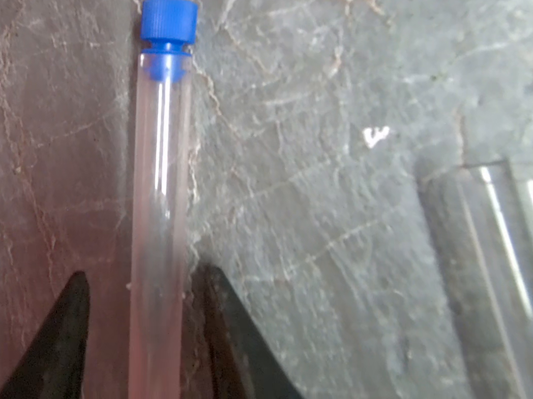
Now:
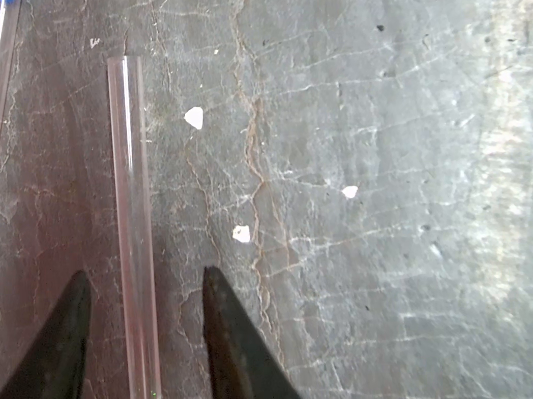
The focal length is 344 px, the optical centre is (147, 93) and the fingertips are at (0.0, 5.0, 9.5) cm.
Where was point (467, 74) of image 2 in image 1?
out of view
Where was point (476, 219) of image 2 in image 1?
out of view
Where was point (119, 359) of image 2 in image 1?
out of view
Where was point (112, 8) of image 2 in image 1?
[409, 64]
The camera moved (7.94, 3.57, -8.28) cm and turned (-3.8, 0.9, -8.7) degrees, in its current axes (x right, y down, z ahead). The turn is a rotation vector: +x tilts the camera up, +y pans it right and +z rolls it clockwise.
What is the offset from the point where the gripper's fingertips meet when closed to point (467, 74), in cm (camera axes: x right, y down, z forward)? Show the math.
Same point in image 1: out of view, so can't triangulate
Depth ≈ 11.6 cm
Right of the camera = (x - centre x) * depth / focal length = (467 - 147) * 11.6 / 344 = 10.8 cm
Down from the camera = (y - centre y) * depth / focal length = (74 - 93) * 11.6 / 344 = -0.6 cm
From the fingertips = (right, down, depth) - fingertips = (10.8, -0.6, 11.6) - (0.0, 5.0, 9.5) = (10.8, -5.6, 2.1) cm
Would the fingertips close on that exact spot? no
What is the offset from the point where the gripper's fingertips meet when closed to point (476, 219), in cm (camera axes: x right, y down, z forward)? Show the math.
Same point in image 1: out of view, so can't triangulate
Depth ≈ 11.5 cm
Right of the camera ≈ 11.1 cm
Down from the camera ≈ 4.0 cm
From the fingertips = (right, down, depth) - fingertips = (11.1, 4.0, 11.5) - (0.0, 5.0, 9.5) = (11.1, -1.0, 2.0) cm
Would the fingertips close on that exact spot? no
